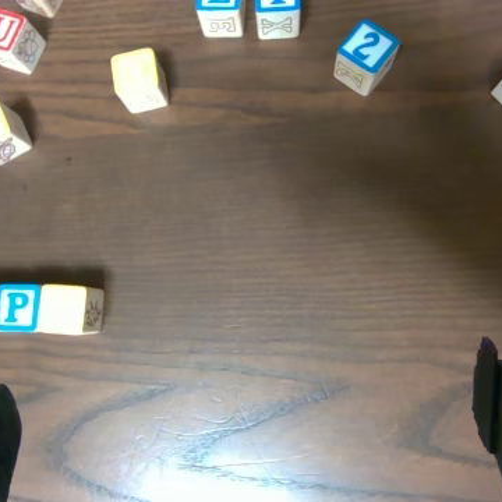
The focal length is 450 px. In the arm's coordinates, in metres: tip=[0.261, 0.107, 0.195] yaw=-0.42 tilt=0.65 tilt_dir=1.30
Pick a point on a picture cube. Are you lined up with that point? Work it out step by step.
Picture cube: at (370, 48)
Where the gripper would land if lowered vertically: (273, 369)
Gap right in the picture ≈ 0.066 m
Gap up in the picture ≈ 0.203 m
Picture right, in the arm's axes = (cos(yaw), sin(yaw)) = (cos(-0.42), sin(-0.42)) = (0.913, -0.408)
Picture up, in the arm's axes = (-sin(yaw), cos(yaw)) = (0.408, 0.913)
Move = gap right · picture right + gap up · picture up = 0.066 · (0.913, -0.408) + 0.203 · (0.408, 0.913) = (0.143, 0.158) m
Goal = tip + move = (0.261, 0.107) + (0.143, 0.158) = (0.404, 0.265) m
Length of the move = √(0.143² + 0.158²) = 0.213 m
Lined up (within 0.02 m)? 0.213 ≥ 0.02, so no
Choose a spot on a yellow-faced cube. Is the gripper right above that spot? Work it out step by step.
Yellow-faced cube: at (140, 82)
Where the gripper would land if lowered vertically: (273, 369)
Gap right in the picture ≈ -0.085 m
Gap up in the picture ≈ 0.186 m
Picture right, in the arm's axes = (cos(yaw), sin(yaw)) = (cos(-0.42), sin(-0.42)) = (0.913, -0.408)
Picture up, in the arm's axes = (-sin(yaw), cos(yaw)) = (0.408, 0.913)
Move = gap right · picture right + gap up · picture up = -0.085 · (0.913, -0.408) + 0.186 · (0.408, 0.913) = (-0.002, 0.204) m
Goal = tip + move = (0.261, 0.107) + (-0.002, 0.204) = (0.259, 0.311) m
Length of the move = √((-0.002)² + 0.204²) = 0.204 m
Lined up (within 0.02 m)? 0.204 ≥ 0.02, so no
